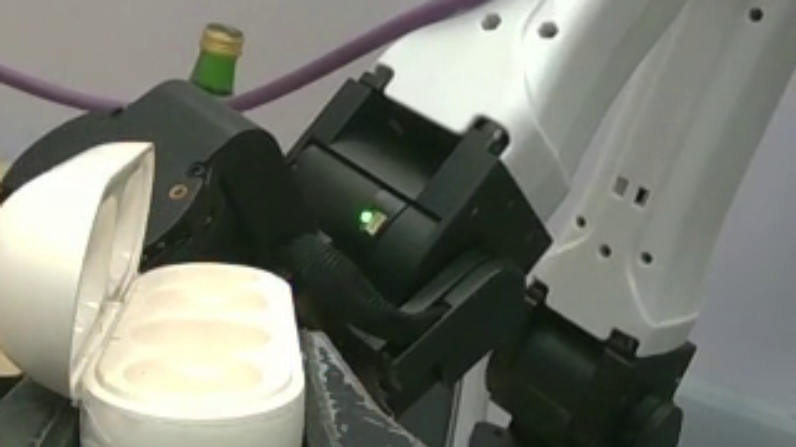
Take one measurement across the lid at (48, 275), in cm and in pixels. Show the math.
Actual size ≈ 3.2 cm
Opposite edges: (10, 357), (112, 143)
Apparent size = √((112 - 10)² + (357 - 143)²) = 237 px
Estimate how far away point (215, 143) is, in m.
0.228
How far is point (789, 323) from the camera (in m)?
0.727
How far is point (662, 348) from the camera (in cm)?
43.8
